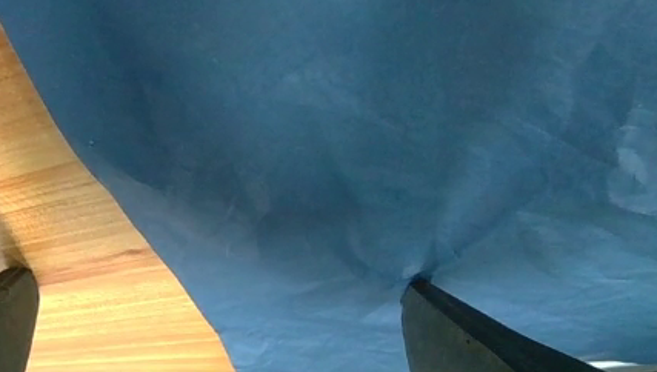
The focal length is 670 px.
dist the spot at column 205, row 29 to the spot at column 377, row 200? (Unit: m) No need to be exact.
The direct distance between the spot at column 205, row 29 and the spot at column 377, row 200 works out to 0.05m.
closer to camera: the spot at column 454, row 5 or the spot at column 366, row 168?
Between the spot at column 454, row 5 and the spot at column 366, row 168, the one more in the foreground is the spot at column 454, row 5.
Is the spot at column 460, row 231 in excess of 0.3m from the lens? (yes/no)
no
Quick one: depth of the spot at column 0, row 120? (Unit: m) No need to be exact.
The distance between the lens and the spot at column 0, row 120 is 0.10m.
please estimate depth for the spot at column 205, row 29
(Unit: m) No need to be exact.
Seen from the camera, the spot at column 205, row 29 lies at a depth of 0.09m.
